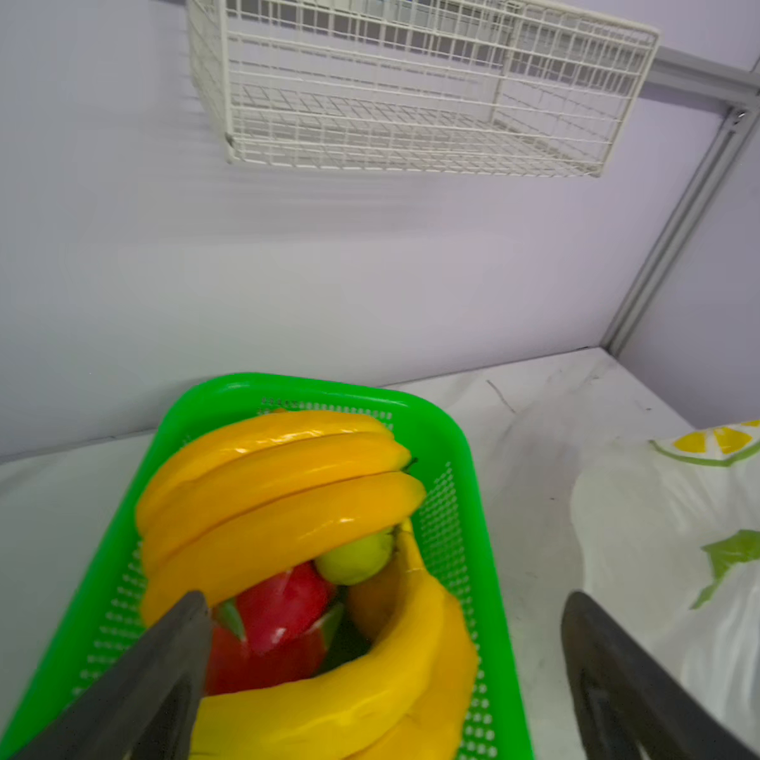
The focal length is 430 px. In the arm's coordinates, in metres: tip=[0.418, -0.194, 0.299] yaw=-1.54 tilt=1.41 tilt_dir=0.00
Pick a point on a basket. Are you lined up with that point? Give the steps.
Basket: pixel (99, 631)
Where the gripper would land if lowered vertically: below the image
Gap right in the image ≈ -0.133 m
Gap up in the image ≈ 0.075 m
Image right, in the arm's axes = (cos(yaw), sin(yaw)) = (cos(-1.54), sin(-1.54)) = (0.031, -1.000)
Image up, in the arm's axes = (-sin(yaw), cos(yaw)) = (1.000, 0.031)
Move = gap right × image right + gap up × image up = -0.133 × (0.031, -1.000) + 0.075 × (1.000, 0.031) = (0.071, 0.135) m
Target = tip + move = (0.418, -0.194) + (0.071, 0.135) = (0.489, -0.059) m
Distance to move = √(0.071² + 0.135²) = 0.153 m
Lined up (within 0.02 m)? 0.153 ≥ 0.02, so no
